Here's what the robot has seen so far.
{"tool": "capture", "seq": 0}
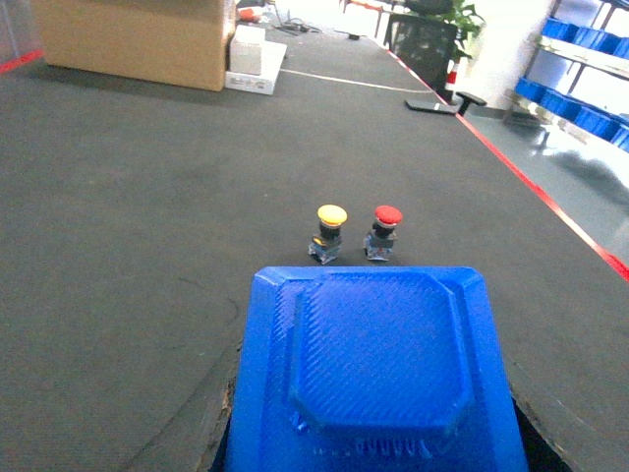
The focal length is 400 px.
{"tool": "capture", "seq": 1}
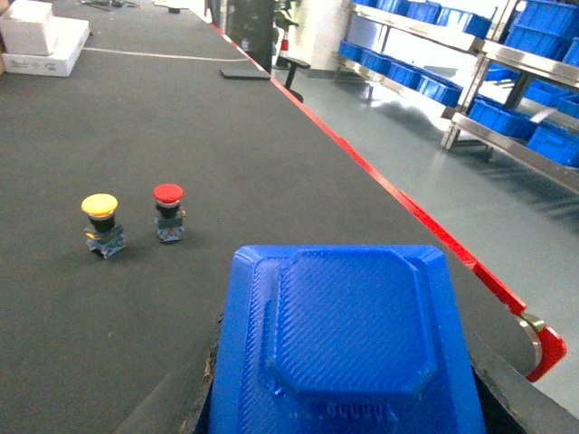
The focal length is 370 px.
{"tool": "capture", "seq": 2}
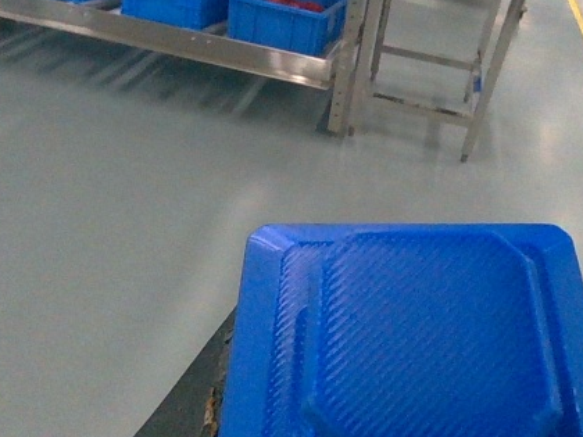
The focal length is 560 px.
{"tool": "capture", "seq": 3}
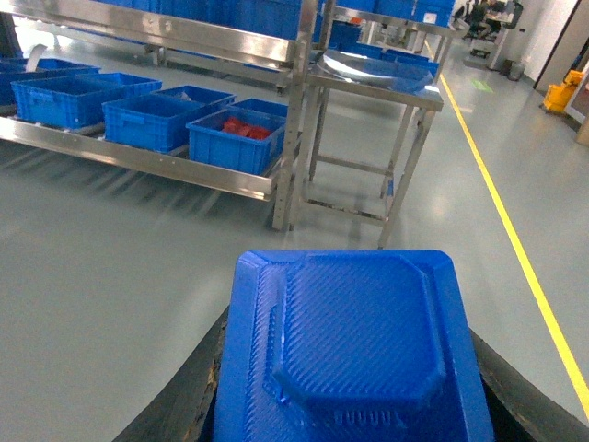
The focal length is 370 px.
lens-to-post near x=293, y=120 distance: 1538 millimetres
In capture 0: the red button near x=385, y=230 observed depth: 554 millimetres
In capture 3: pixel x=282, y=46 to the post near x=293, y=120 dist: 319 millimetres
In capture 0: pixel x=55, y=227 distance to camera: 533 millimetres
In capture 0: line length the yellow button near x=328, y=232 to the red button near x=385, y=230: 83 millimetres
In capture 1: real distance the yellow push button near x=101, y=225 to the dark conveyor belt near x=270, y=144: 491 millimetres
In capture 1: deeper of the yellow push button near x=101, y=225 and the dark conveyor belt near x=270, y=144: the dark conveyor belt
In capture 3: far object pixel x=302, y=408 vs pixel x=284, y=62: pixel x=284, y=62
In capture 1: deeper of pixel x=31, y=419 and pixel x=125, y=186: pixel x=125, y=186
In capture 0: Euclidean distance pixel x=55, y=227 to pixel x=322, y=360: 592 millimetres
